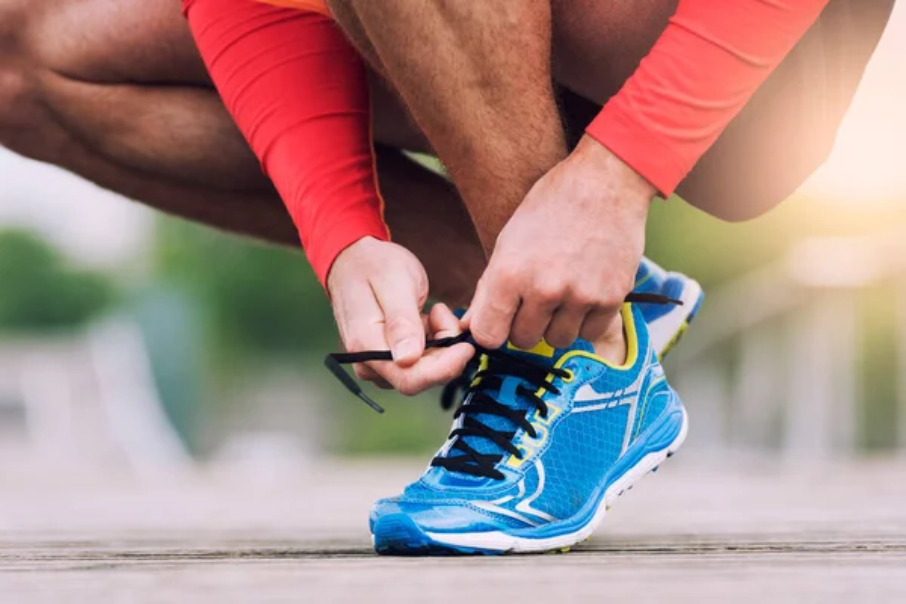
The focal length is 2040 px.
Figure out whether the surface at (5,59) or the shoe sole @ (503,542) is nearer the camera.
the shoe sole @ (503,542)
Depth to the surface at (307,183), please. (in metres)
1.72 m
Roughly how far is the white midsole @ (571,536) from the blue running shoe @ (539,452) in the actual scene? (in metres)
0.07 m
In this picture, how far from the camera is the white midsole @ (571,536)? (in metres)
1.60 m
Depth of the surface at (523,396) from the viewer? (in metres)
1.64 m
